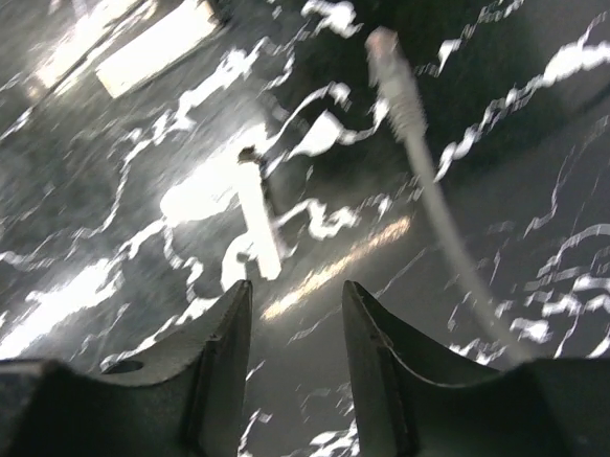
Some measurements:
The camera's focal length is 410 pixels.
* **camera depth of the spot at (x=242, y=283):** 14.1 cm
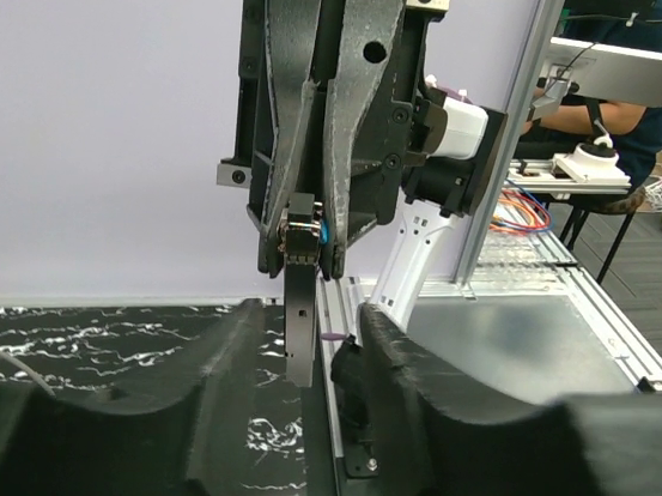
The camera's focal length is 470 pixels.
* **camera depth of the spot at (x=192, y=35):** 65.2 cm
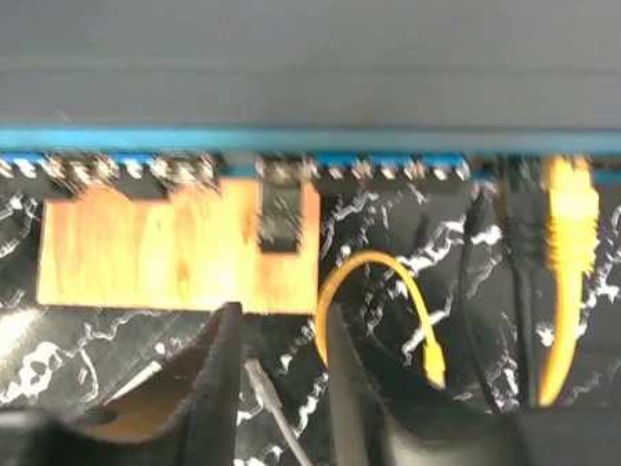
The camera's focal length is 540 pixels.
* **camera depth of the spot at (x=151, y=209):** 43.8 cm
